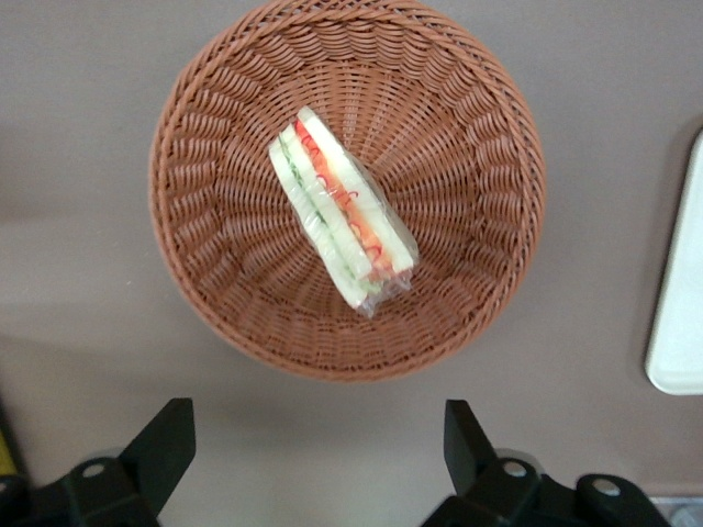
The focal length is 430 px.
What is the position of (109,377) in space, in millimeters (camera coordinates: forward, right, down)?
(440, -255, 112)

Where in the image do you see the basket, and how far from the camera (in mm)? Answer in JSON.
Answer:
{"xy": [220, 296], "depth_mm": 360}

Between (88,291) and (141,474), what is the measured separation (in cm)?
35.4

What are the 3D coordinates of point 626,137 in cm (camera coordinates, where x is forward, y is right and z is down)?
(34.2, 22.0, -10.6)

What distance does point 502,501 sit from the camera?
0.092m

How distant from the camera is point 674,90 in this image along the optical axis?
0.329 meters

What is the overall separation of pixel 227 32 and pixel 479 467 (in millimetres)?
285

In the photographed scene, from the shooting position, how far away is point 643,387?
42.6cm

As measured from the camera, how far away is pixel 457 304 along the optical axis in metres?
0.361

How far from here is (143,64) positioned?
1.090ft

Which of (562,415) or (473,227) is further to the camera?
(562,415)

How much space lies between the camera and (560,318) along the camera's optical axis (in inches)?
15.81

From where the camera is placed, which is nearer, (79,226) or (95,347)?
(79,226)

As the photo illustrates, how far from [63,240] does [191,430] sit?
328mm

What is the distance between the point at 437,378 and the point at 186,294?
25.2cm

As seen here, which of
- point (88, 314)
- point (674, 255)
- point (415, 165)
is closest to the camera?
point (415, 165)

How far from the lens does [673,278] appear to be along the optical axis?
382 millimetres

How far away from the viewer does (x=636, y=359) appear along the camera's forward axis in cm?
41.5
